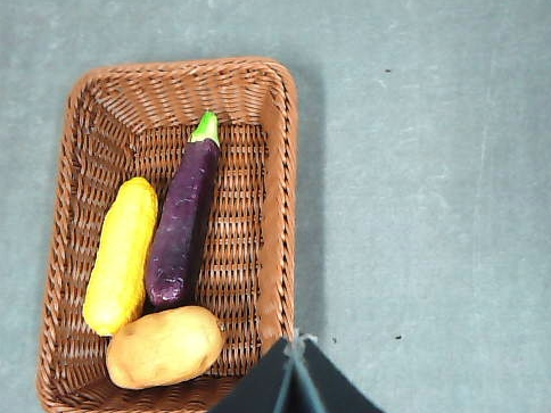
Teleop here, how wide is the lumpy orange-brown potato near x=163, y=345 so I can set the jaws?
5.3 cm.
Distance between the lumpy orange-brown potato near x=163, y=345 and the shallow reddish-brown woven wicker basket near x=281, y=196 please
14.3 cm.
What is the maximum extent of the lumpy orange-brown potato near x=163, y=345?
8.6 cm.
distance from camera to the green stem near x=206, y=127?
43.3 cm.
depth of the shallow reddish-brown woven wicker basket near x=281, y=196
40.3 cm.
